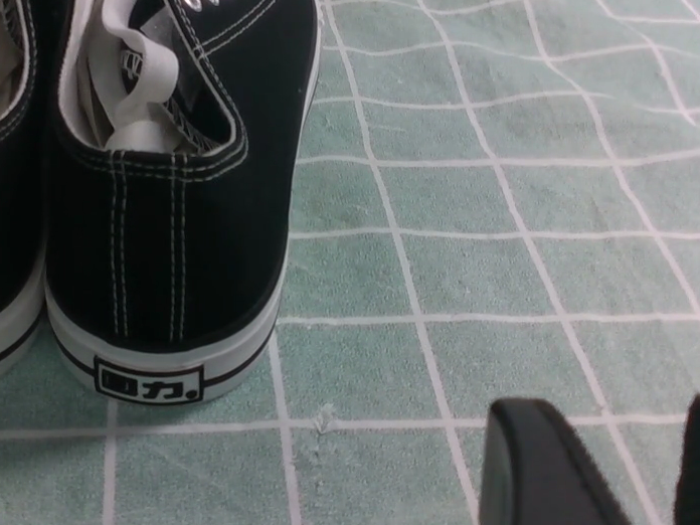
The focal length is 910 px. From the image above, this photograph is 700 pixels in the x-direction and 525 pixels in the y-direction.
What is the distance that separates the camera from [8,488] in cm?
22.7

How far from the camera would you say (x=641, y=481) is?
0.25 meters

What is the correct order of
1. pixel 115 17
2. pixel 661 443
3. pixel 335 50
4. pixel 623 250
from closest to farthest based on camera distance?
pixel 115 17 → pixel 661 443 → pixel 623 250 → pixel 335 50

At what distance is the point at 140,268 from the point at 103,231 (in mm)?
12

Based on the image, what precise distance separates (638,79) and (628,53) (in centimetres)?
2.2

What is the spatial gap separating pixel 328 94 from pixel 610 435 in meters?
0.18

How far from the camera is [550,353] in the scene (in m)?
0.28

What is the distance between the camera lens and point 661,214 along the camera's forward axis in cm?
33.9

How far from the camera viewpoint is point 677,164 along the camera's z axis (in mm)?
363

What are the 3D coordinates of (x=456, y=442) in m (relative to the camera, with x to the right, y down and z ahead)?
(0.029, 0.049, 0.256)

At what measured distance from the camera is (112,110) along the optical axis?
208 millimetres

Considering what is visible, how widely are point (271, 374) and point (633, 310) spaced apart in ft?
0.39

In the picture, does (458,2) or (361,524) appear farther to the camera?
(458,2)

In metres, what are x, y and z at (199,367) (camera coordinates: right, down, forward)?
(-0.038, 0.027, 0.231)

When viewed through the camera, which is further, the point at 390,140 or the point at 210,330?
the point at 390,140

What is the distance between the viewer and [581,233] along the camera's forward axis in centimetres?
32.7

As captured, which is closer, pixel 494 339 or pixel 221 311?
pixel 221 311

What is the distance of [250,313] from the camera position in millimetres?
230

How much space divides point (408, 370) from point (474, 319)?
0.03 m

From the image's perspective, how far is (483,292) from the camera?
30.0 cm

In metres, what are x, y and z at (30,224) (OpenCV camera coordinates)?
(-0.080, -0.009, 0.223)

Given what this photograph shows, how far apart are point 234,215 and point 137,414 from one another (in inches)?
2.96

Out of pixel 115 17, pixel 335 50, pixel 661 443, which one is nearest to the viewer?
pixel 115 17
